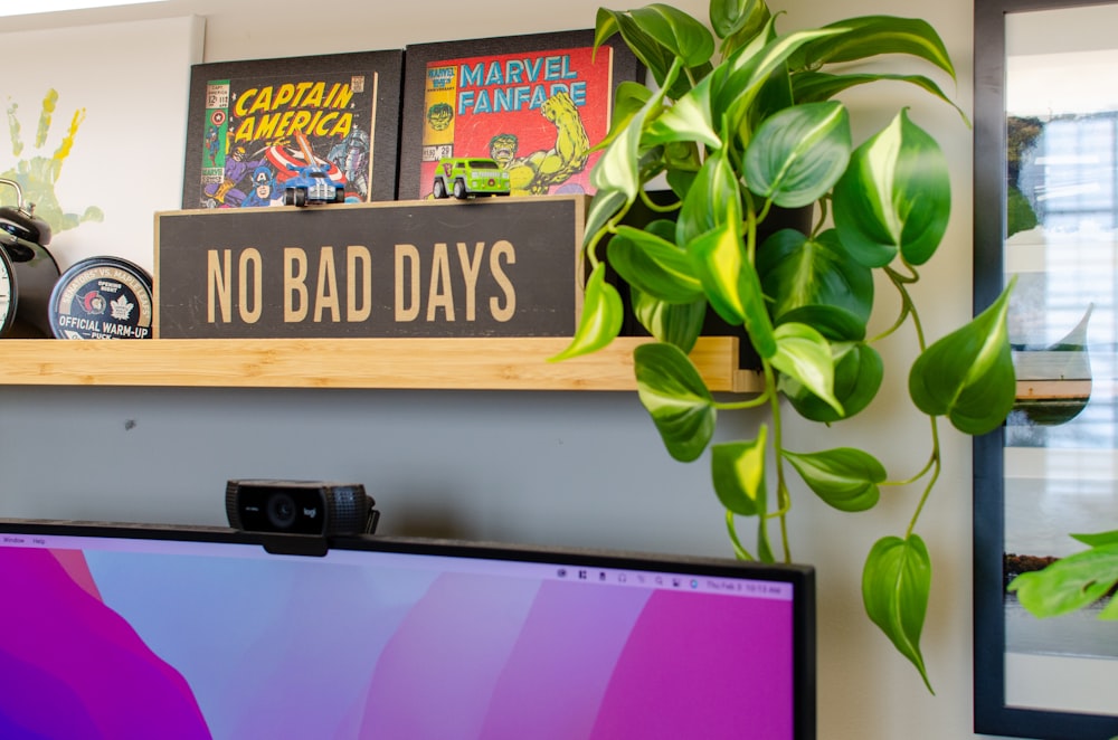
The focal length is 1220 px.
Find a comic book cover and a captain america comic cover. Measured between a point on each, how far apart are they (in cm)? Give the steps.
Comic book cover: at (519, 115), depth ≈ 88.2 cm
Captain america comic cover: at (292, 130), depth ≈ 92.3 cm
Offset in the image plane ≈ 17.3 cm
Depth offset = 92.3 − 88.2 = 4.1 cm
Total distance = √(offset in the image plane² + depth offset²) = √(17.3² + 4.1²) = 17.8 cm
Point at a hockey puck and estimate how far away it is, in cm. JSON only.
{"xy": [102, 301], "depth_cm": 90.1}
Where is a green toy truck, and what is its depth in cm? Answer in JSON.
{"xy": [470, 178], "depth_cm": 80.4}
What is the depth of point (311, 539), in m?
0.774
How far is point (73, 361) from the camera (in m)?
0.860
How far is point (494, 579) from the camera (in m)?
0.749
